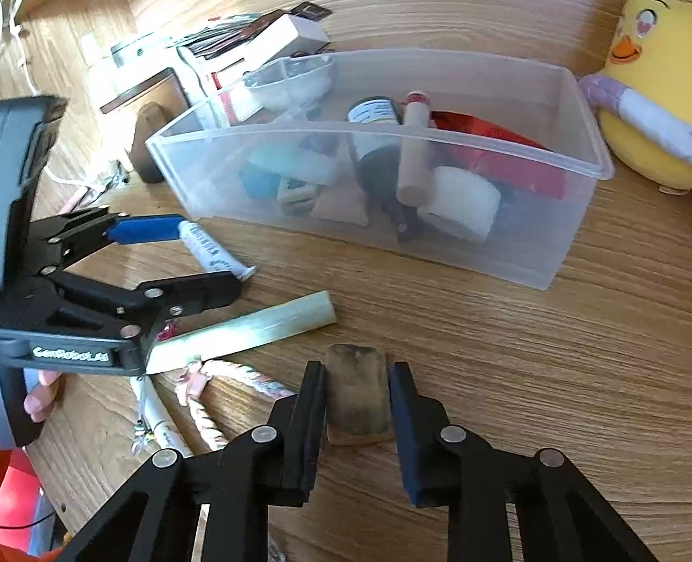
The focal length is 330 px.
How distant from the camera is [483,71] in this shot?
0.192 metres

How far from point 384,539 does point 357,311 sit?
0.102 m

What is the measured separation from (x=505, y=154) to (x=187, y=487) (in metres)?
0.136

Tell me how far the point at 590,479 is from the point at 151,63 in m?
0.486

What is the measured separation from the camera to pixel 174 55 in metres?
0.248

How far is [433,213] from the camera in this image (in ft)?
0.453

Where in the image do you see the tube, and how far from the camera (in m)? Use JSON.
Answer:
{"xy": [215, 254], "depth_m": 0.185}

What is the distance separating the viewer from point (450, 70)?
0.204m

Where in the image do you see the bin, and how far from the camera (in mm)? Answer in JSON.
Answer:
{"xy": [371, 126], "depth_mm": 116}

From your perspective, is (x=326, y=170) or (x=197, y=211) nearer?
(x=326, y=170)

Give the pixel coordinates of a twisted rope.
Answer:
(254, 385)

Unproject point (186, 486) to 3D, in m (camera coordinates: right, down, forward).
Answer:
(-0.038, 0.048, 0.060)

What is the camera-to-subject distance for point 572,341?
0.120 meters

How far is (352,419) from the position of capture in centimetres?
11.1

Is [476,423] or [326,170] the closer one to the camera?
[476,423]

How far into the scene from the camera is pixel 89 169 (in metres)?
0.382

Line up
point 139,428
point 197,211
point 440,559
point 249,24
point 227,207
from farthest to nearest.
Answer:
1. point 249,24
2. point 197,211
3. point 227,207
4. point 139,428
5. point 440,559

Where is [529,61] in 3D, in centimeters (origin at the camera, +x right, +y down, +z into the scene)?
(13.1, -16.0, 16.8)

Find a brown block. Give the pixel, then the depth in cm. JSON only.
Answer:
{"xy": [357, 391], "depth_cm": 11.8}

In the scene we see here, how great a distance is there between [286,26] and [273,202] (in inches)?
9.06

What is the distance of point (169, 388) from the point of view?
0.146 meters
